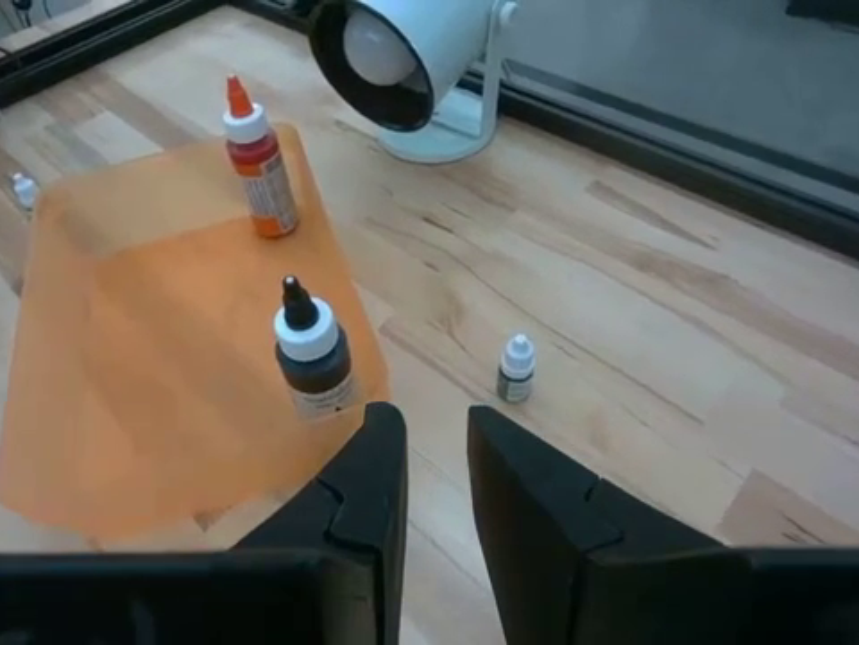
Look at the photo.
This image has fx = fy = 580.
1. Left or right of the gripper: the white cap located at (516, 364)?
right
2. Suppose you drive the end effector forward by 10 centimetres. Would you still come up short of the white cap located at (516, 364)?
yes
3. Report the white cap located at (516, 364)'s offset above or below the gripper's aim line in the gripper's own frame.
down 7.3 centimetres
